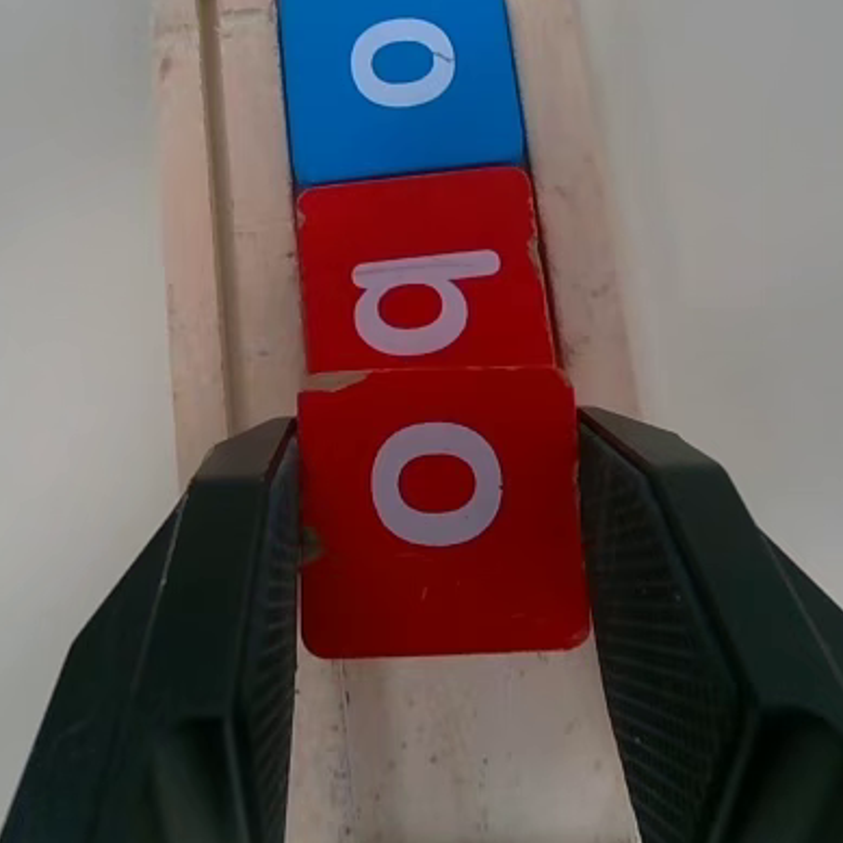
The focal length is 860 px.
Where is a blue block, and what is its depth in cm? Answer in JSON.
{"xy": [399, 83], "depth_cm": 12.3}
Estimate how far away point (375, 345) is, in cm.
11.4
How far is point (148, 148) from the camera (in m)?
0.131
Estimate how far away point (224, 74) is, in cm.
13.1
